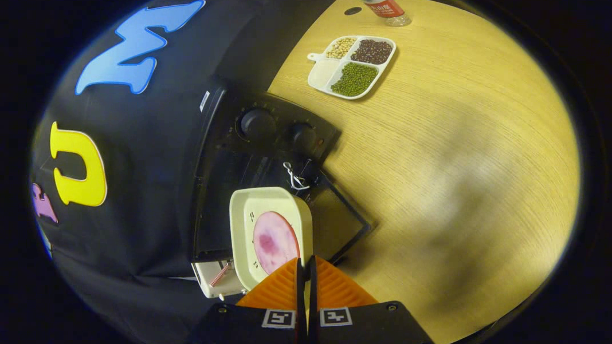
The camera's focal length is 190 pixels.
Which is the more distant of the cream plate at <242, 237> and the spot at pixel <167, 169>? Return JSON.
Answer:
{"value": "spot at pixel <167, 169>"}
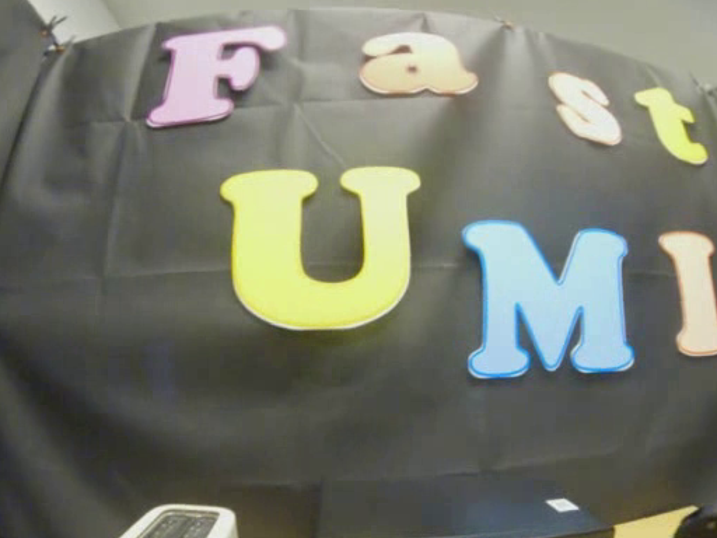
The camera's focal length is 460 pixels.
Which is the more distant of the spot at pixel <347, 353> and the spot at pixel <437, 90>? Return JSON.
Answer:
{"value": "spot at pixel <437, 90>"}
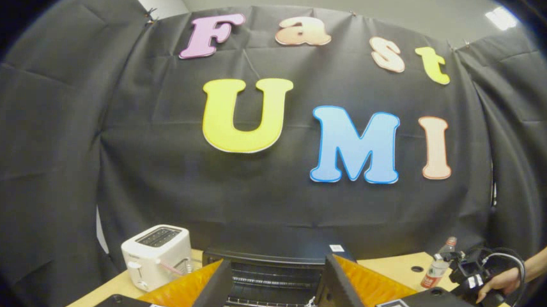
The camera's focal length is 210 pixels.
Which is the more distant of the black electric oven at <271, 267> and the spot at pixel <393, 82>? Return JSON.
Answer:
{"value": "spot at pixel <393, 82>"}
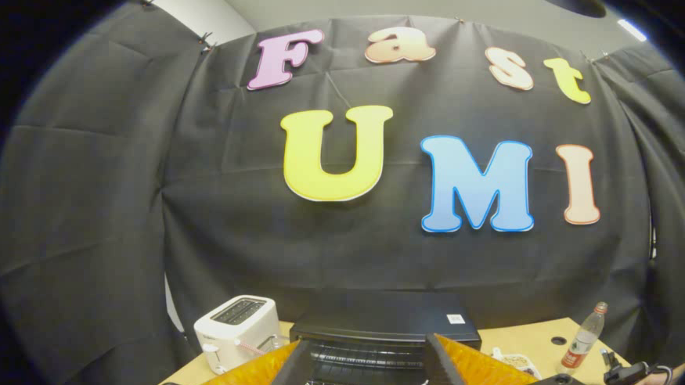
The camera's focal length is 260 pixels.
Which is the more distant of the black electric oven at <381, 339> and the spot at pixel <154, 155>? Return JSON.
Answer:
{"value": "spot at pixel <154, 155>"}
